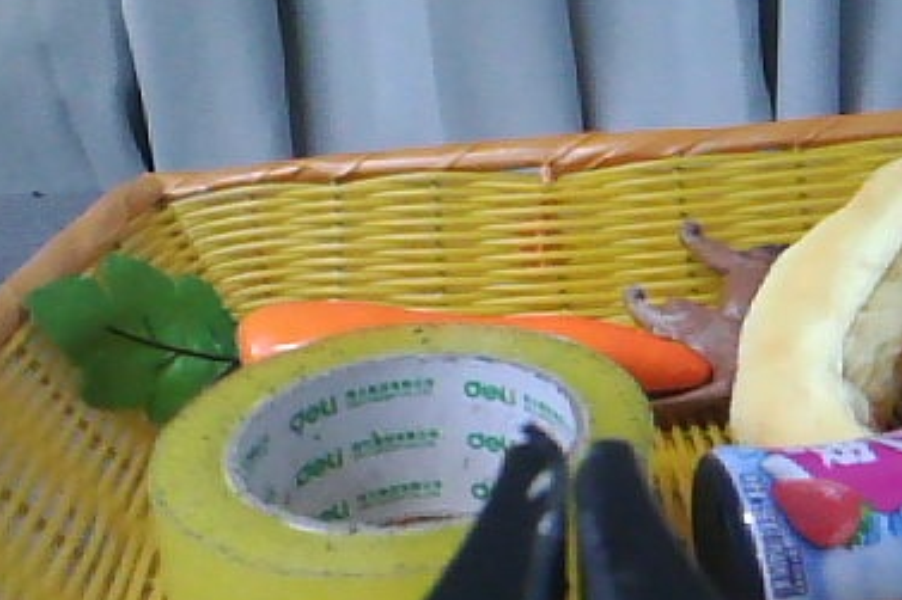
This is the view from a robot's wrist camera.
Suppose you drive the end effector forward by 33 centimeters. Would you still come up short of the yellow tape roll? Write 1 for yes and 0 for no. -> 0
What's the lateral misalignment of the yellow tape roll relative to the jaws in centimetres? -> 6.1 centimeters left
